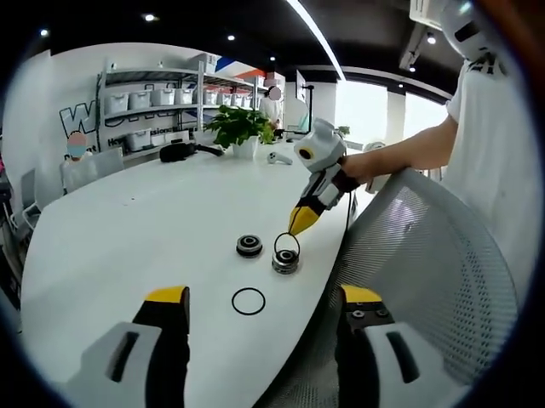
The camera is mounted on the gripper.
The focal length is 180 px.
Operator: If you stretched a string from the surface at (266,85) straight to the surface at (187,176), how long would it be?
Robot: About 4375 millimetres
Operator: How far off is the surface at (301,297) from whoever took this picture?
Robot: About 221 millimetres
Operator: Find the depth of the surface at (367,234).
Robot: About 308 millimetres
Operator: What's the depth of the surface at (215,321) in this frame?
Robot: About 179 millimetres
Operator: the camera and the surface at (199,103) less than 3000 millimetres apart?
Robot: Yes
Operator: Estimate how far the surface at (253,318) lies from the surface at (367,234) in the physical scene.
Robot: About 255 millimetres
